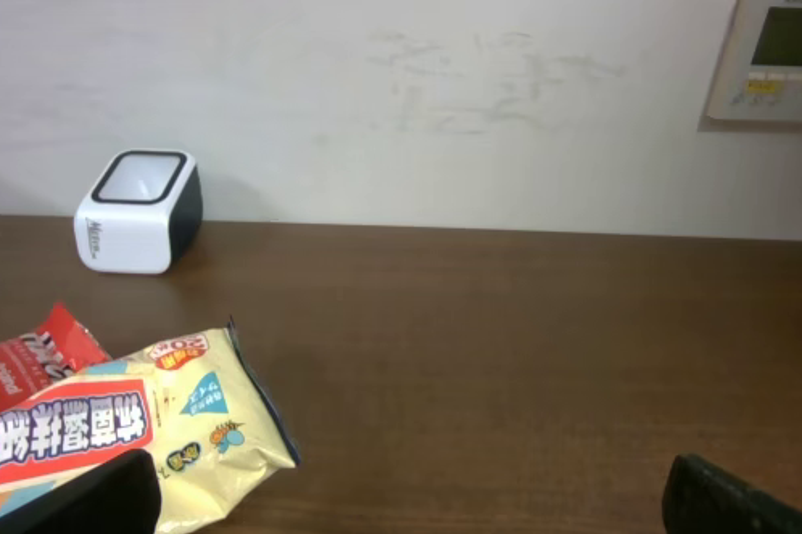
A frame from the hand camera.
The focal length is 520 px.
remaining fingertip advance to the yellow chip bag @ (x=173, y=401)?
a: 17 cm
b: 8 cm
a
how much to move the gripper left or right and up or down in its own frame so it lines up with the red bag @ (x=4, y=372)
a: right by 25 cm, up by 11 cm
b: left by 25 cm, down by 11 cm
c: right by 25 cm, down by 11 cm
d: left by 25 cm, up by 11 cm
b
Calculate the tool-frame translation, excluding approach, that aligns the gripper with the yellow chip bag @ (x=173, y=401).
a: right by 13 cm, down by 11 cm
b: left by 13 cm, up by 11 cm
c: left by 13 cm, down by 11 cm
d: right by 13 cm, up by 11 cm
c
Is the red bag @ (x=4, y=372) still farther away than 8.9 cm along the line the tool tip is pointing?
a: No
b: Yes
b
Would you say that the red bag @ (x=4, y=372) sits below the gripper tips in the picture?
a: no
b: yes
a
